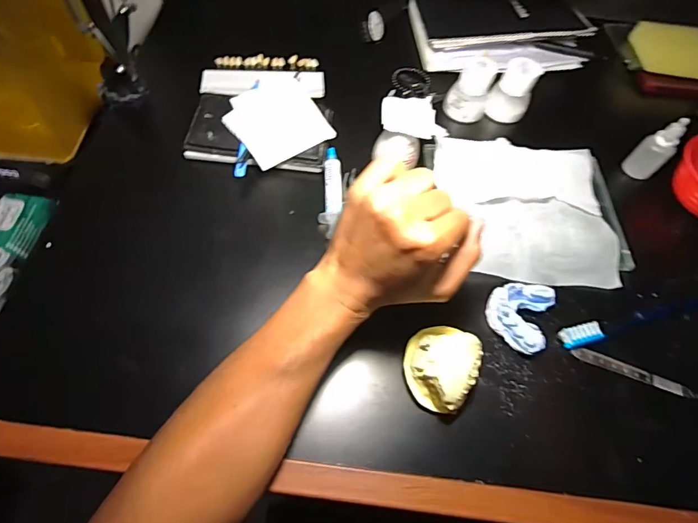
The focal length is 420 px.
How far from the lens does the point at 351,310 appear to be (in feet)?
1.000

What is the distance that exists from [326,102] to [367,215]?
50.3 centimetres

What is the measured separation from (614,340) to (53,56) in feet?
2.675

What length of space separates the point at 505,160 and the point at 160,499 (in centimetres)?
44.6

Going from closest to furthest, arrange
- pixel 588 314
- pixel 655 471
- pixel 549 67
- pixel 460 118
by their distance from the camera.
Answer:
1. pixel 655 471
2. pixel 588 314
3. pixel 460 118
4. pixel 549 67

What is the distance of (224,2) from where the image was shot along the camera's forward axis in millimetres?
648

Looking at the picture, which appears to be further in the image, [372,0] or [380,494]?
[372,0]

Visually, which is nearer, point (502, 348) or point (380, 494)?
point (380, 494)

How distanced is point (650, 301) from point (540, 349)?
5.65 inches

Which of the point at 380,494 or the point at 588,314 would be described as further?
the point at 588,314

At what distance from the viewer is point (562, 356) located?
390 millimetres

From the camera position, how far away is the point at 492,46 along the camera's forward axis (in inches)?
23.44

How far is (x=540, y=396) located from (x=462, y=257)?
0.156 metres

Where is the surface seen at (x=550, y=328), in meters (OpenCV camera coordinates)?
(0.188, 0.063, 0.405)

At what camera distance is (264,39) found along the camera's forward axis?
669mm

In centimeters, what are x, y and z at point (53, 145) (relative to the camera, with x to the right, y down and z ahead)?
(-41.7, -16.4, 56.4)

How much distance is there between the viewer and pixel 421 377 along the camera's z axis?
13.50 inches

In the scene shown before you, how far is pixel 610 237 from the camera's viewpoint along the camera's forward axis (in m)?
0.439

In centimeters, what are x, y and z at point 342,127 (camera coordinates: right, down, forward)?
(-1.3, -23.1, 72.5)

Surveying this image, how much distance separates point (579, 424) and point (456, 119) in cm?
35.9

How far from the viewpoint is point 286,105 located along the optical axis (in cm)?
47.8

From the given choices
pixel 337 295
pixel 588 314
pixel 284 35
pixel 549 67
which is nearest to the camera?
pixel 337 295

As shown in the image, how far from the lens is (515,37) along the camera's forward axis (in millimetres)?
552
